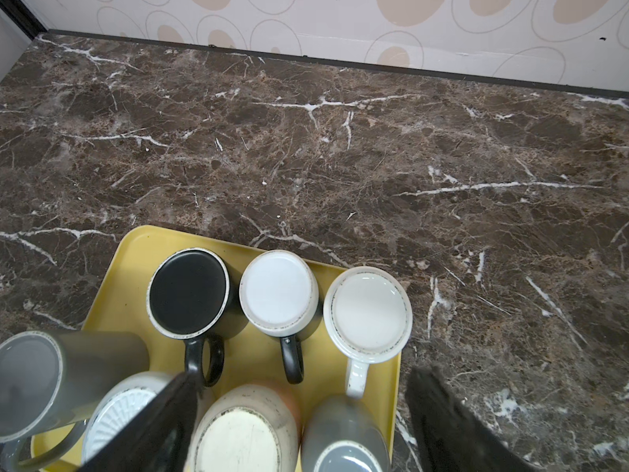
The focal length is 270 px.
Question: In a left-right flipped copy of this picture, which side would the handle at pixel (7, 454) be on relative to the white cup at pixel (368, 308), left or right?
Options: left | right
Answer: right

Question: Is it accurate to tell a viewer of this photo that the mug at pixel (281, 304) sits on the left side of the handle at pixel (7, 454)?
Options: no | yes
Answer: no

